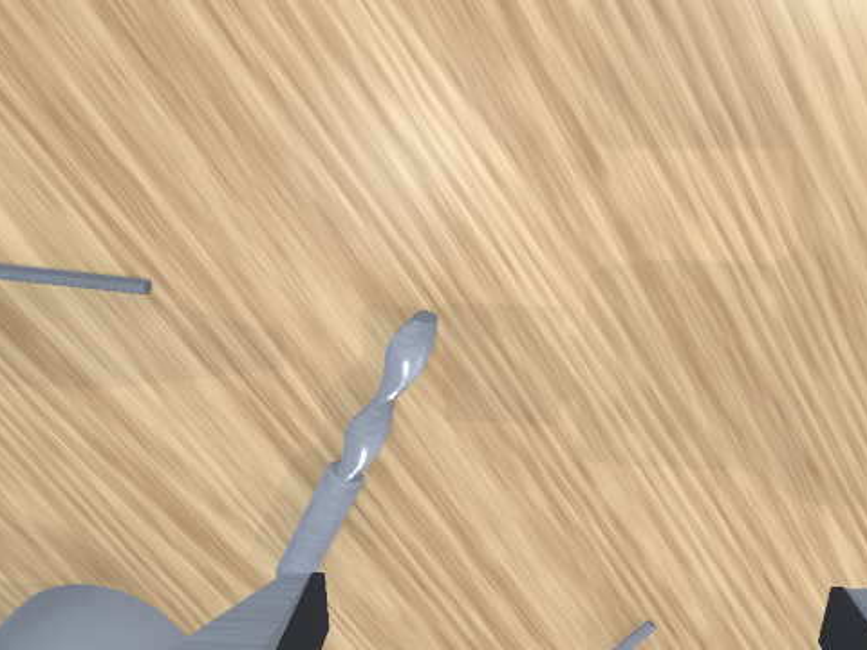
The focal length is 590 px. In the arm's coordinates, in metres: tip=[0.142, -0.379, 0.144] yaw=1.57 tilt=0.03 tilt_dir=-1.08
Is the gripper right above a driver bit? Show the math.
Driver bit: pixel (44, 275)
Going straight down, the gripper lands at: (556, 369)
Offset right in the picture ≈ -0.138 m
Offset up in the picture ≈ 0.023 m
Picture right, in the arm's axes = (cos(yaw), sin(yaw)) = (cos(1.57), sin(1.57)) = (0.001, 1.000)
Picture up, in the arm's axes = (-sin(yaw), cos(yaw)) = (-1.000, 0.001)
Move = offset right * picture right + offset up * picture up = -0.138 * (0.001, 1.000) + 0.023 * (-1.000, 0.001) = (-0.023, -0.138) m
Goal = tip + move = (0.142, -0.379) + (-0.023, -0.138) = (0.119, -0.517) m
Distance to move = sqrt((-0.023)^2 + (-0.138)^2) = 0.140 m
Lined up (within 0.02 m)? 0.140 >= 0.02, so no
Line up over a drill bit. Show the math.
Drill bit: pixel (358, 448)
Going straight down, the gripper lands at: (556, 369)
Offset right in the picture ≈ -0.055 m
Offset up in the picture ≈ -0.023 m
Picture right, in the arm's axes = (cos(yaw), sin(yaw)) = (cos(1.57), sin(1.57)) = (0.001, 1.000)
Picture up, in the arm's axes = (-sin(yaw), cos(yaw)) = (-1.000, 0.001)
Move = offset right * picture right + offset up * picture up = -0.055 * (0.001, 1.000) + (-0.023) * (-1.000, 0.001) = (0.023, -0.055) m
Goal = tip + move = (0.142, -0.379) + (0.023, -0.055) = (0.165, -0.434) m
Distance to move = sqrt(0.023^2 + (-0.055)^2) = 0.060 m
Lined up to begin with (within 0.02 m)? 0.060 >= 0.02, so no
